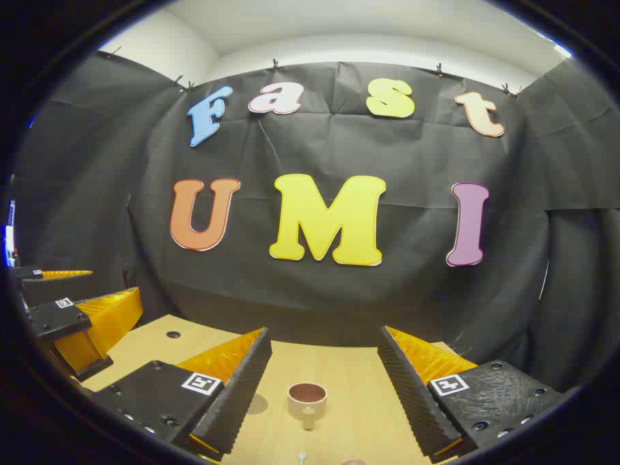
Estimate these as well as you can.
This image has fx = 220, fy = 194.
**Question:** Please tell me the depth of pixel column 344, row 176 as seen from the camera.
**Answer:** The range from the camera to pixel column 344, row 176 is 69.6cm.

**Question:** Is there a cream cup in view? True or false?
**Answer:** true

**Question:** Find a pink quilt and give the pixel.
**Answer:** I don't see any pink quilt in this image.

